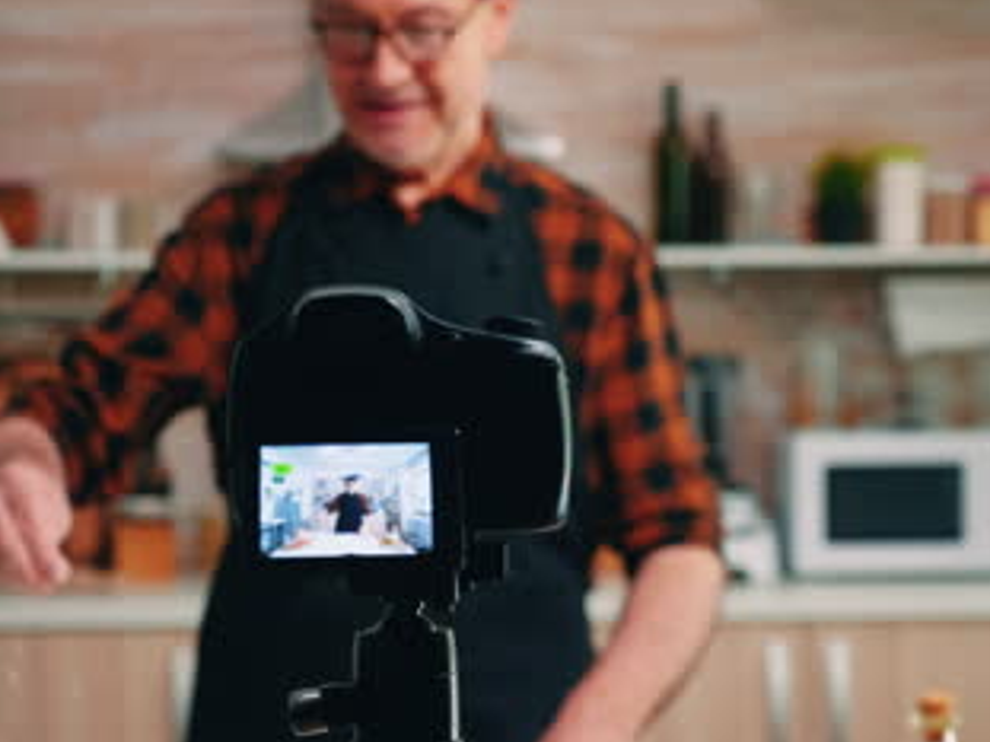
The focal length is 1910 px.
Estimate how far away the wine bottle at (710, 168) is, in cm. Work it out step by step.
Edge pixels: (713, 108), (713, 243)
Physical size ~ 27.0 cm
Size in pixels = 243 - 108 = 135 px
Distance = focal length * physical size / size in pixels = 1910 * 27.0 / 135 = 382.0 cm
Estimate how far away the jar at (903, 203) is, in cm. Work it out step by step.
Edge pixels: (899, 146), (899, 248)
Physical size ~ 20.0 cm
Size in pixels = 248 - 146 = 102 px
Distance = focal length * physical size / size in pixels = 1910 * 20.0 / 102 = 374.5 cm
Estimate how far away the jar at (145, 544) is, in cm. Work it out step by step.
Edge pixels: (145, 495), (145, 582)
Physical size ~ 16.6 cm
Size in pixels = 582 - 495 = 87 px
Distance = focal length * physical size / size in pixels = 1910 * 16.6 / 87 = 364.4 cm
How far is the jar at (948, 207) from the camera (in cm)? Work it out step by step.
Edge pixels: (949, 171), (943, 244)
Physical size ~ 14.6 cm
Size in pixels = sqrt((949 - 943)**2 + (244 - 171)**2) = 73 px
Distance = focal length * physical size / size in pixels = 1910 * 14.6 / 73 = 382.0 cm
